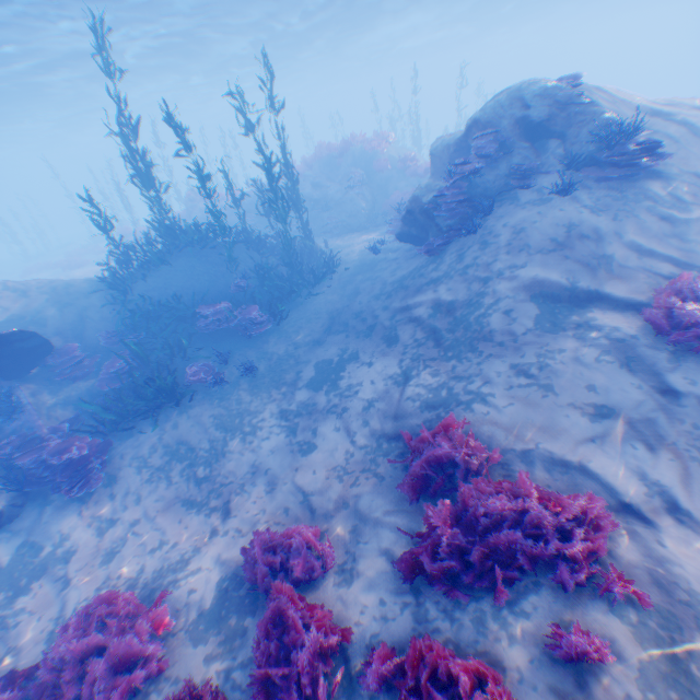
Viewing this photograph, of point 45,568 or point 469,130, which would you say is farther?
point 469,130

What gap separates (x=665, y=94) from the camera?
62594 millimetres

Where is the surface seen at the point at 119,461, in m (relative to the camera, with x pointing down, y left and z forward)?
(2.81, 5.83, 8.86)

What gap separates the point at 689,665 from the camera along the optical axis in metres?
3.00

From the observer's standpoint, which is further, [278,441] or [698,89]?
[698,89]

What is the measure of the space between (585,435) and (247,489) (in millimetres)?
6500

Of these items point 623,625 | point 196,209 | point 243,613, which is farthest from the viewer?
point 196,209

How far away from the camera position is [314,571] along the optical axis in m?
5.25

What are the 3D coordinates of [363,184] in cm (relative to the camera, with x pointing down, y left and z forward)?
(-954, -79, 2014)

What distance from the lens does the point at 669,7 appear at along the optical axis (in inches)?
2387

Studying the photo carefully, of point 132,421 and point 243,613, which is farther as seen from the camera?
point 132,421

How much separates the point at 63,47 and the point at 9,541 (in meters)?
29.2

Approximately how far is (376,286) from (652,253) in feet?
22.0

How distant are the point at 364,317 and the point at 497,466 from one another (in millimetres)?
5713

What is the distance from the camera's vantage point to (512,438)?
5.79m

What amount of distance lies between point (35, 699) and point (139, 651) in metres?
1.46

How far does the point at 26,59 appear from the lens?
22453mm

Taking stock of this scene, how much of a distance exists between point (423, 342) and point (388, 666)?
231 inches

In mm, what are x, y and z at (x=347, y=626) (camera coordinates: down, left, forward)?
(3424, 34, 4340)

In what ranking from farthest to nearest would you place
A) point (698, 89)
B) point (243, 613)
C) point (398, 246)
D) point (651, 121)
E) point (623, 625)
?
1. point (698, 89)
2. point (398, 246)
3. point (651, 121)
4. point (243, 613)
5. point (623, 625)

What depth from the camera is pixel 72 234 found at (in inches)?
2260

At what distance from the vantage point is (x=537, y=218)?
8.35 m

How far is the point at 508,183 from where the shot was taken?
31.5ft
